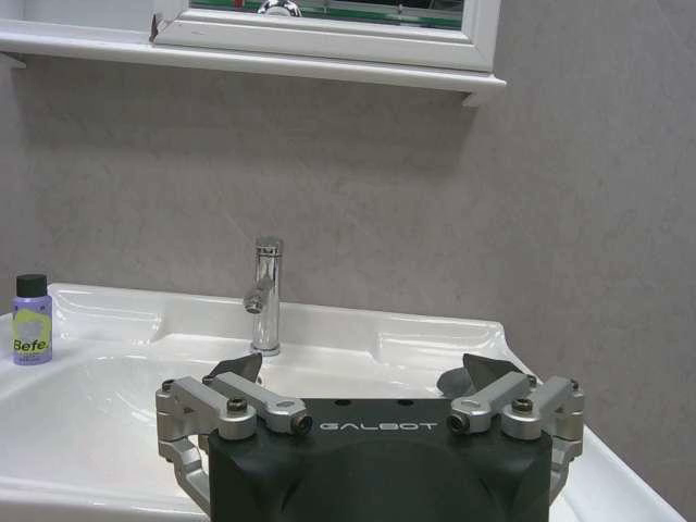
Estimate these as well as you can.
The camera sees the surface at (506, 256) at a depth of 0.745 metres.
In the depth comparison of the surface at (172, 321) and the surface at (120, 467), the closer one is the surface at (120, 467).
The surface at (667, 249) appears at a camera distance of 0.738 metres.
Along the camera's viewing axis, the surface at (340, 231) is 0.742 metres out.
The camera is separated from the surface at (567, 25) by 0.684 metres.
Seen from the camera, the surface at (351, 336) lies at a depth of 0.742 metres.
